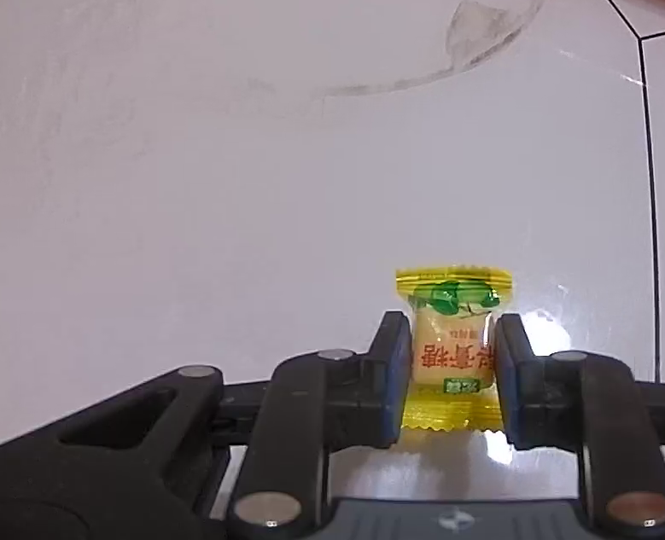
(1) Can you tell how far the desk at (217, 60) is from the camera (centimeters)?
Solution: 24.8 centimeters
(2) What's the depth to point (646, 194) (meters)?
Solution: 0.216 meters
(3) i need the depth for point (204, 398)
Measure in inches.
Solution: 3.7 inches
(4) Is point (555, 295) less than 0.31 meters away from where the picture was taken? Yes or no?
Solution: yes
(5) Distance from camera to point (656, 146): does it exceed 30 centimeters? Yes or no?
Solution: no
